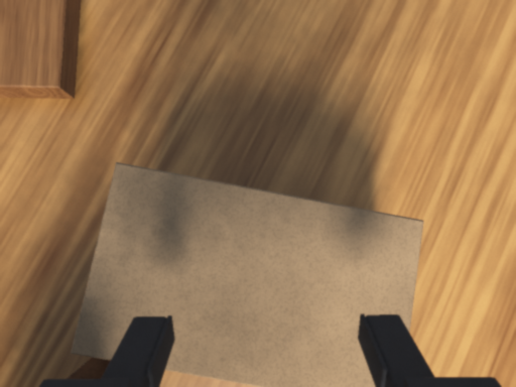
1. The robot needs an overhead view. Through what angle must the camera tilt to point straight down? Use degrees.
6
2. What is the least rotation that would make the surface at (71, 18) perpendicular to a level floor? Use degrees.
0
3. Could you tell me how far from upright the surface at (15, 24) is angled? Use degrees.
90
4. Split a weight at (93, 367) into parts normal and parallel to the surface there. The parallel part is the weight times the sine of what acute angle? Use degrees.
90
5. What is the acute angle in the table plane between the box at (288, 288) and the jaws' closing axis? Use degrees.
11
